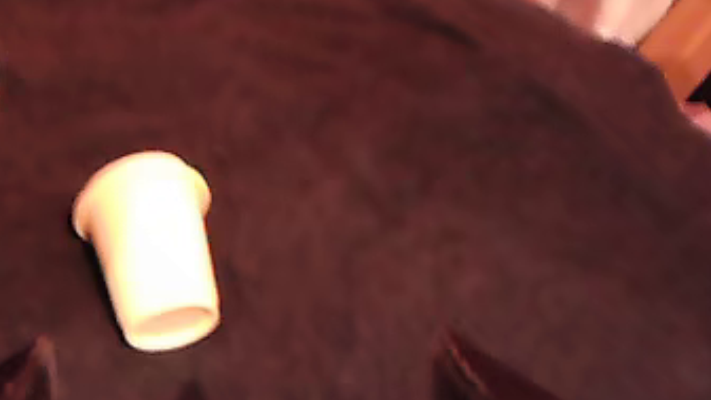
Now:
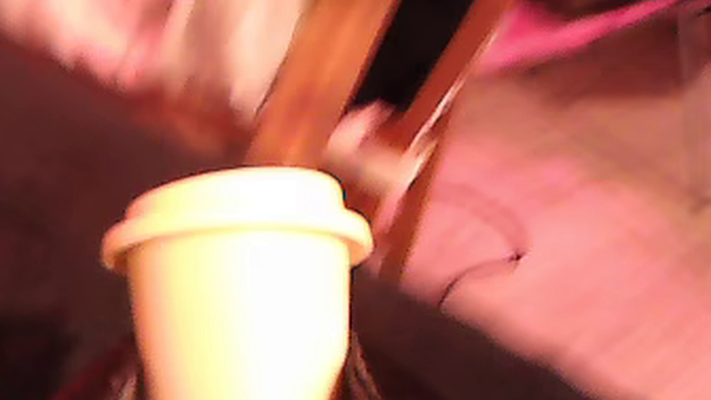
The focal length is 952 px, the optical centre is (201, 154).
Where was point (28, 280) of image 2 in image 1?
[453, 73]
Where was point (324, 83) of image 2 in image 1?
[681, 61]
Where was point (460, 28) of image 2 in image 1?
out of view
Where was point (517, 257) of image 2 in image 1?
out of view
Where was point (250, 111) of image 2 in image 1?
hidden
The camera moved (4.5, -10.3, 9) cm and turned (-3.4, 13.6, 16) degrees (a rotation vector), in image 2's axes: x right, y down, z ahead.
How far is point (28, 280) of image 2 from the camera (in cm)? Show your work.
Match in image 1: (453, 73)
Lens distortion: small
With the camera's turn undone = (453, 73) rotated by (3.4, -13.6, -16) degrees = (186, -15)
Shift in y = -15 - 280 = -295 px
Pixels from centre = -15 - 154 = -169 px
Depth = (focal length * move down - pixels from centre * move ahead) / shift = (952 * (-10.3) - (-169) * 9) / (-295) = (-9805.6 - (-1521)) / (-295) = -8284.6 / (-295) = 28.1 cm
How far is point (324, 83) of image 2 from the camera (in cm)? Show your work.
Match in image 1: (681, 61)
Lens distortion: small
With the camera's turn undone = (681, 61) rotated by (3.4, -13.6, -16) degrees = (382, -76)
Shift in y = -76 - 83 = -159 px
Pixels from centre = -76 - 154 = -230 px
Depth = (focal length * move down - pixels from centre * move ahead) / shift = (952 * (-10.3) - (-230) * 9) / (-159) = (-9805.6 - (-2070)) / (-159) = -7735.6 / (-159) = 48.7 cm
